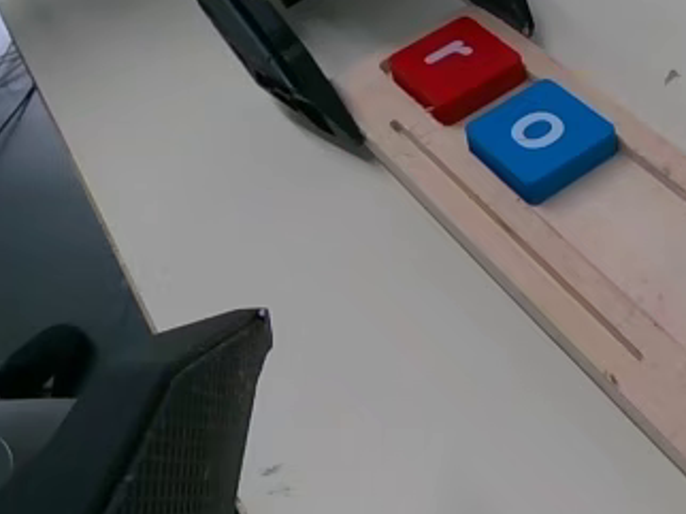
point (401, 79) range from camera - 26.6 cm.
viewer distance to point (682, 355) - 19.0 cm.
viewer distance to point (94, 182) - 30.0 cm.
Euclidean distance point (94, 182) to point (401, 79) - 11.2 cm.
measured depth of point (346, 229) - 25.2 cm.
direct distance point (623, 239)–point (505, 250) - 3.1 cm.
point (623, 239) observed depth - 21.2 cm.
point-to-point distance point (371, 410)–point (682, 355) - 7.9 cm.
